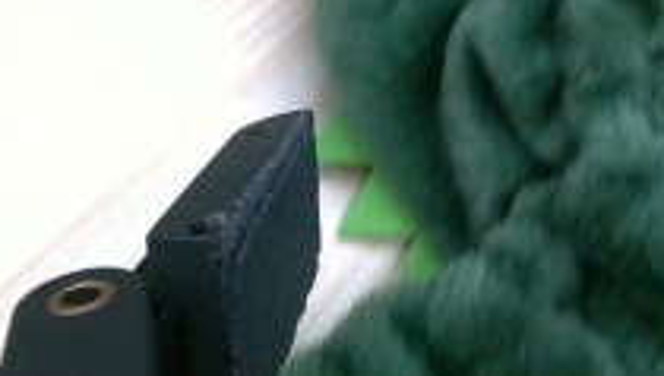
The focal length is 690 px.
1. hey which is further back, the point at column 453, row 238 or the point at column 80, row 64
point at column 80, row 64
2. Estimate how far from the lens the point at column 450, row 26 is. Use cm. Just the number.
16.3
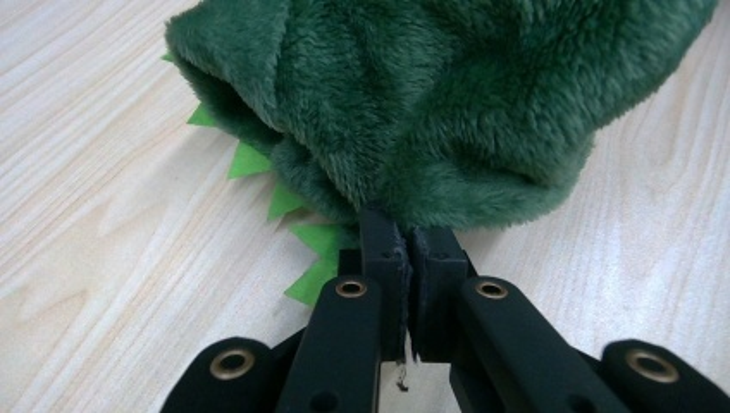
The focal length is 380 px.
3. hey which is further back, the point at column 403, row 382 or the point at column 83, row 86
point at column 83, row 86
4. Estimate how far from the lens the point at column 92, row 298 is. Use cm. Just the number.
13.3
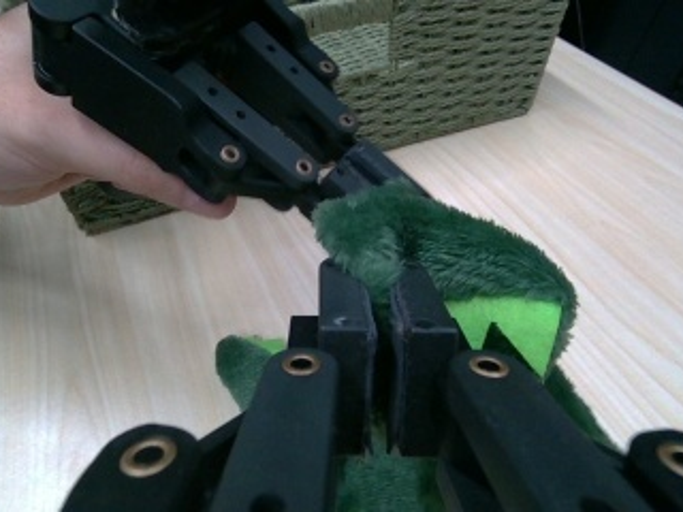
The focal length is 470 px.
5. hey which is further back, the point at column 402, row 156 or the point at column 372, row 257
point at column 402, row 156
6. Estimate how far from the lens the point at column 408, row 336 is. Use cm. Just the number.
7.5
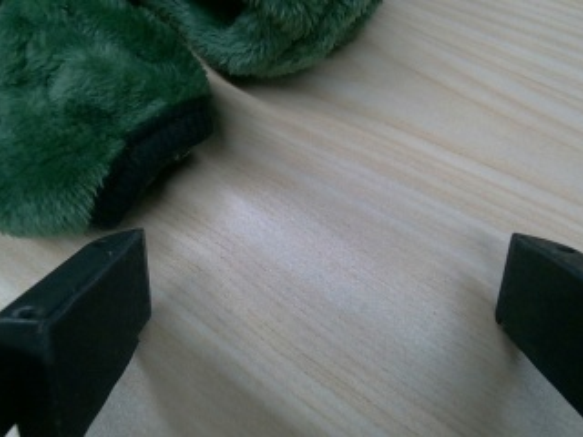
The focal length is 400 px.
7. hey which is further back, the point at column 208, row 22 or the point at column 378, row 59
point at column 378, row 59
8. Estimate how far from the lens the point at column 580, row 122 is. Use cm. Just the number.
13.3
